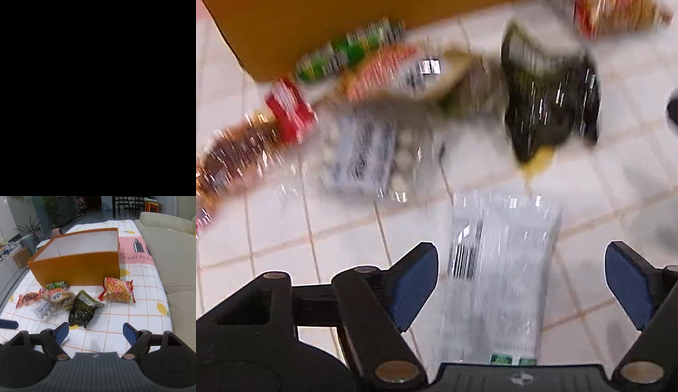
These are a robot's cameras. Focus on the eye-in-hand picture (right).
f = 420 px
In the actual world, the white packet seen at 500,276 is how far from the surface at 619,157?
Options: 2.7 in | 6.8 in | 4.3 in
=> 4.3 in
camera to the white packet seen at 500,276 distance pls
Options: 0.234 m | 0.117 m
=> 0.234 m
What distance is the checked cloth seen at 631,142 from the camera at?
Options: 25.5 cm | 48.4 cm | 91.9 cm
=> 25.5 cm
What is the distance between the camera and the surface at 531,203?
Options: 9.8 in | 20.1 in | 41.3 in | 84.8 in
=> 9.8 in
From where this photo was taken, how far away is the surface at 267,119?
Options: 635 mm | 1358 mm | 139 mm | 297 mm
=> 297 mm
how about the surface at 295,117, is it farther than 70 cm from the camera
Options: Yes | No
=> No
